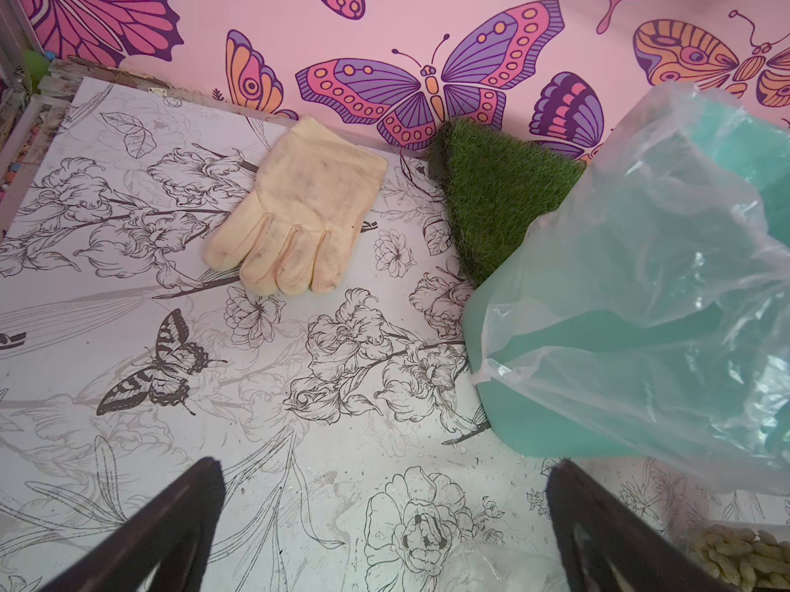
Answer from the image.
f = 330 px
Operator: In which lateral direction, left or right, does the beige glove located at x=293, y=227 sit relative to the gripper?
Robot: Left.
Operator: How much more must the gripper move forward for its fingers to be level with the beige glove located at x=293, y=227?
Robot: ~299 mm.
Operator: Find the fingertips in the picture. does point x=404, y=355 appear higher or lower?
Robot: Higher.
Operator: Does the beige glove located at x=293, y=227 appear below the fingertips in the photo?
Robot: No.
